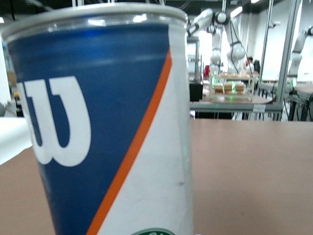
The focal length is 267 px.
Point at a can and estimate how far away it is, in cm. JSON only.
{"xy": [110, 145], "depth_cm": 9.3}
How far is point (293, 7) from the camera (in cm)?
153.6
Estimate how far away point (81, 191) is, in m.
0.099
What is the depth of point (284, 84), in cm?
172.6
